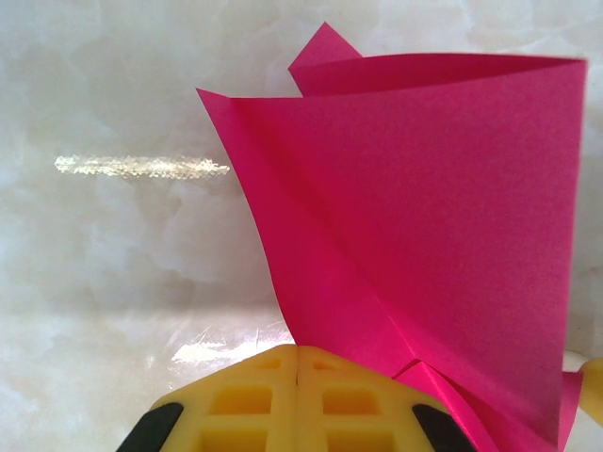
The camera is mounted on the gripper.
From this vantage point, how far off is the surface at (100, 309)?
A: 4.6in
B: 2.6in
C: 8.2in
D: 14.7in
A
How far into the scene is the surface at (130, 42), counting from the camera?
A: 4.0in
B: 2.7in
A
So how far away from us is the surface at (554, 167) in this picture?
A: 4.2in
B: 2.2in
A
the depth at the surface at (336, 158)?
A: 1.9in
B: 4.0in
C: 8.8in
B
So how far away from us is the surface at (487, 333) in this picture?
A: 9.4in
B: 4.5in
B
